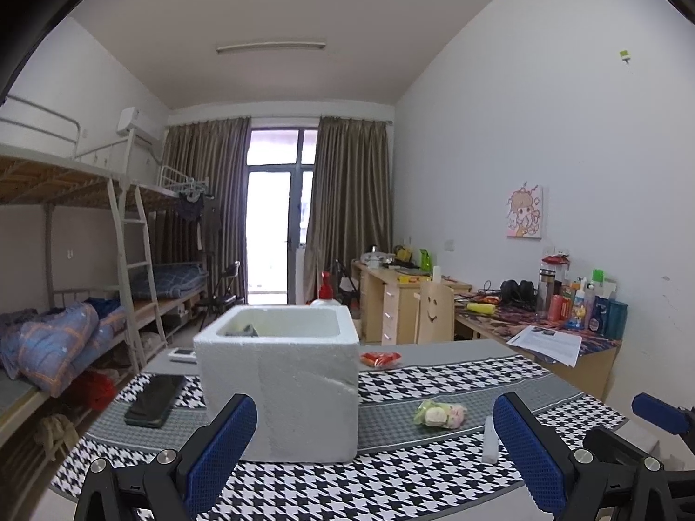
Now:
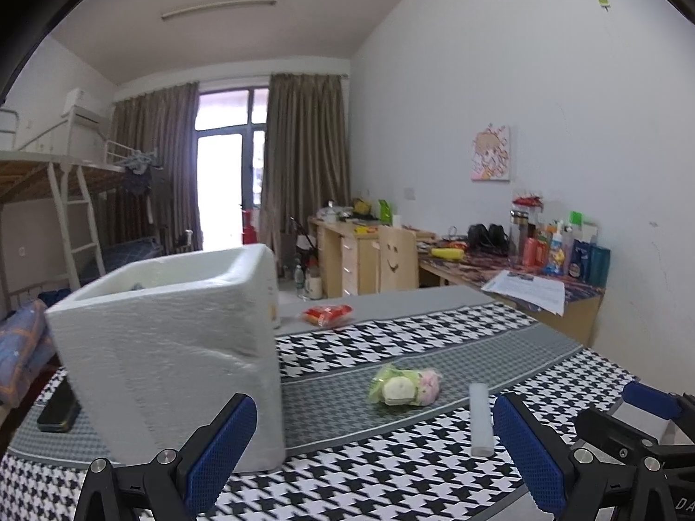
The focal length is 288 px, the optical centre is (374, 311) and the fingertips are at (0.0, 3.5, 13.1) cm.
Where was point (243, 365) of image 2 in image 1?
[348, 389]
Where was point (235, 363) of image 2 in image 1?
[343, 388]
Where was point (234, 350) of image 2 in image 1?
[345, 380]
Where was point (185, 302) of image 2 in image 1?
[319, 350]
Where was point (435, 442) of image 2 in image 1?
[457, 452]
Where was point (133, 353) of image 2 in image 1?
[274, 377]
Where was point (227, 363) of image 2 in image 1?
[339, 387]
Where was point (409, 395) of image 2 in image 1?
[442, 420]
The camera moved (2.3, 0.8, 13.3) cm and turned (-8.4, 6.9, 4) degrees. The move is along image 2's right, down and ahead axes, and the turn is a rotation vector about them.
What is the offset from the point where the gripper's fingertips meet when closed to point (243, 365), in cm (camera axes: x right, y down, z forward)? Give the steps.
Match in image 1: (348, 389)
Lens distortion: too large to triangulate
Depth ≈ 16.3 cm
Right of the camera ≈ -8.1 cm
Down from the camera ≈ 3.3 cm
Offset = (right, down, depth) - fingertips = (-8.1, 3.3, 16.3) - (0.0, 3.5, 13.1) = (-8.1, -0.2, 3.2) cm
Is that point where the fingertips would close? no
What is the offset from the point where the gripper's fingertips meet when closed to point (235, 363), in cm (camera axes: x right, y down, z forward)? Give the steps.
Match in image 1: (343, 388)
Lens distortion: too large to triangulate
Depth ≈ 16.1 cm
Right of the camera ≈ -8.6 cm
Down from the camera ≈ 3.2 cm
Offset = (right, down, depth) - fingertips = (-8.6, 3.2, 16.1) - (0.0, 3.5, 13.1) = (-8.6, -0.3, 3.0) cm
Is that point where the fingertips would close? no
